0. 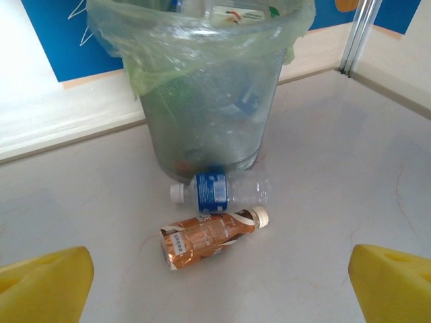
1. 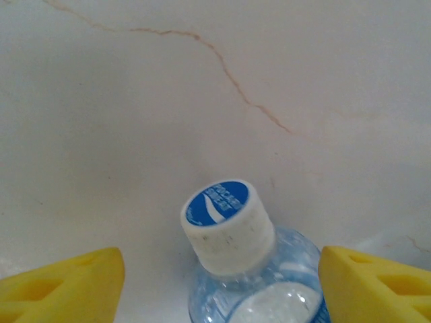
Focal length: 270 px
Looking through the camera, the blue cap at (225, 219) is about 89 millimetres away.
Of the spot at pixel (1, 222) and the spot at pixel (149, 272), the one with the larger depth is the spot at pixel (149, 272).
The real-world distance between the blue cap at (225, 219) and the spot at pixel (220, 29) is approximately 78 millimetres.
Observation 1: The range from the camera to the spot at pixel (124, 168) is 109 millimetres.
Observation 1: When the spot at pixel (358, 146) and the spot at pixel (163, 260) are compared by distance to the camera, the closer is the spot at pixel (163, 260).
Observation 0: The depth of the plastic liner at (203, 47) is 297 millimetres.
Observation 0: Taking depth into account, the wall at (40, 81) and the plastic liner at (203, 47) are 376 millimetres apart.
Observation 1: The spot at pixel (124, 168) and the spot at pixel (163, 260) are 51 millimetres apart.
